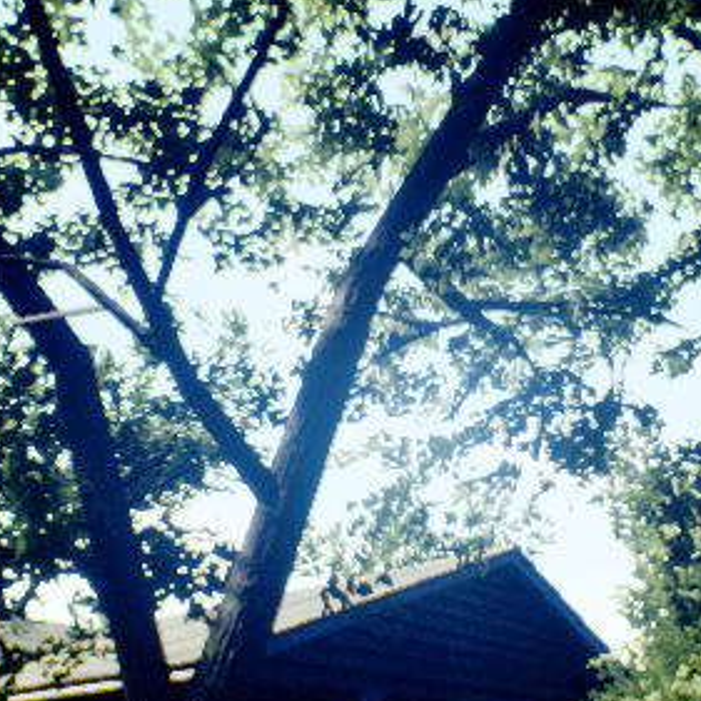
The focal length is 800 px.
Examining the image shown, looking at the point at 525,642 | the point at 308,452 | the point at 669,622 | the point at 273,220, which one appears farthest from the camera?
the point at 525,642

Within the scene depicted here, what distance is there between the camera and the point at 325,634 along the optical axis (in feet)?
29.7

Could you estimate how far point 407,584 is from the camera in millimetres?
9489

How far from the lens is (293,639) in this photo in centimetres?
801

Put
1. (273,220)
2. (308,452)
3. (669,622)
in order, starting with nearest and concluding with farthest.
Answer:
(308,452) → (273,220) → (669,622)

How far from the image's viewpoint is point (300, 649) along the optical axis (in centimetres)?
873

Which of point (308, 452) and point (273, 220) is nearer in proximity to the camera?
point (308, 452)

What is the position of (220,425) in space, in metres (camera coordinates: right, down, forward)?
(-0.39, 0.25, 2.54)

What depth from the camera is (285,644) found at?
7.92m

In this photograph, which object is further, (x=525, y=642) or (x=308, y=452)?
(x=525, y=642)

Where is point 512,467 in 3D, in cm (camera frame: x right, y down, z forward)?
(110, 81, 523)

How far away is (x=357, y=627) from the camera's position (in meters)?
9.50

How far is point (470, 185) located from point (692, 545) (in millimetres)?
4493

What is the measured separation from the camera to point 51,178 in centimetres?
447

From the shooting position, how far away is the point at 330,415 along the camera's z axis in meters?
2.80

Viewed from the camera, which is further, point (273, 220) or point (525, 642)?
point (525, 642)

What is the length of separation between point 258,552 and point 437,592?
8.81m

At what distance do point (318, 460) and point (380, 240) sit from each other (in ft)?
2.71

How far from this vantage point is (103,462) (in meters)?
2.94

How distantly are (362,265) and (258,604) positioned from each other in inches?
48.7

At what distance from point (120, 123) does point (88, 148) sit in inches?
71.1

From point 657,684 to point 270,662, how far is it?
3986 mm

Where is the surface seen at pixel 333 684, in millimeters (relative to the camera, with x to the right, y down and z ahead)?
(-177, 3847, 8898)
